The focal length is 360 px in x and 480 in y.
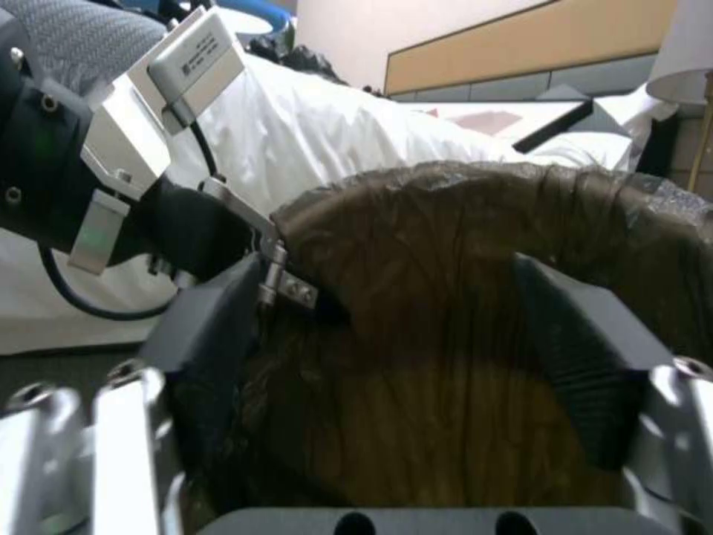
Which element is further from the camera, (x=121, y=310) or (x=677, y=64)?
(x=677, y=64)

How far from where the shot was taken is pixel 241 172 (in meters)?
0.459

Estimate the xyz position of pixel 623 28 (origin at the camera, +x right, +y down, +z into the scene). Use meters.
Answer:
(0.963, -0.643, 1.291)

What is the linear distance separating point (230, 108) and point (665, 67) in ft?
3.872

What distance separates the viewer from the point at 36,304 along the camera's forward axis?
15.28 inches

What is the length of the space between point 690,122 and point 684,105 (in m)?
0.043

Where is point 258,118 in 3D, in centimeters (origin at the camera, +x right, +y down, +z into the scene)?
(-12.5, -14.1, 46.1)

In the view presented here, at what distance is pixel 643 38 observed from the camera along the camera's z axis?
1.238 metres

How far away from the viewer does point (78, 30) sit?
373 millimetres

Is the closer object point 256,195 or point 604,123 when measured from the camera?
point 256,195

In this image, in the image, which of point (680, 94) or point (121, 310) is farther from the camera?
point (680, 94)

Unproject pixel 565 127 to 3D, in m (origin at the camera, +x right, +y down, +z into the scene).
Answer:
(0.547, -0.273, 0.940)

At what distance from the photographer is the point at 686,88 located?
1045 millimetres

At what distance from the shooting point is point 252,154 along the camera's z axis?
461mm

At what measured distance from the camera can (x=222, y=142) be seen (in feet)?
1.456

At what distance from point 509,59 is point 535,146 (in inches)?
38.01

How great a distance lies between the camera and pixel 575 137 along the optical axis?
917 millimetres

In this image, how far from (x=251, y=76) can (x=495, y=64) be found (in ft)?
5.373

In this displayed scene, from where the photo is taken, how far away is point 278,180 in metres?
0.482

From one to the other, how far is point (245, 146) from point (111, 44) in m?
0.158

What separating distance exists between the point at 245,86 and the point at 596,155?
2.761ft
